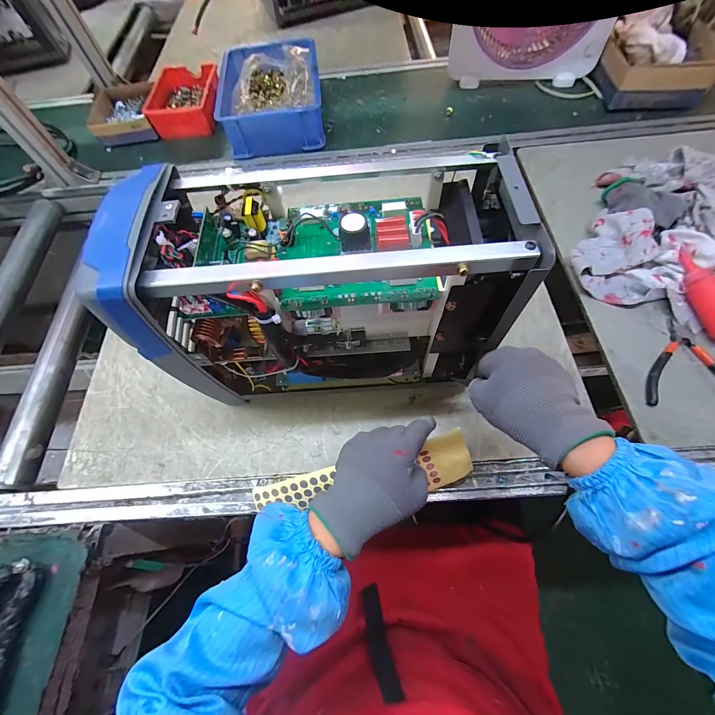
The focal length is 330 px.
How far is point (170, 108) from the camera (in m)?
0.732
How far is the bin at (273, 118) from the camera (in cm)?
71.6
